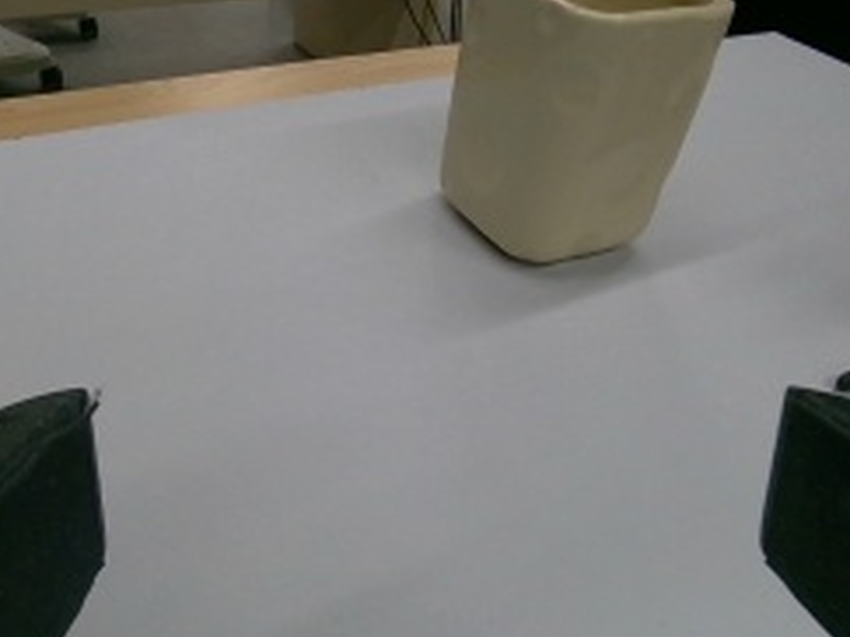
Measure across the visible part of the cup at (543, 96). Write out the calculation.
Real size ≈ 9.6 cm
Edges: (459, 66), (680, 146)
Size in the image = √((680 − 459)² + (146 − 66)²) = 235 px
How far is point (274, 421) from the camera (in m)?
0.253
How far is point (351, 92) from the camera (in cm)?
45.8
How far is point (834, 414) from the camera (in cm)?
8.7
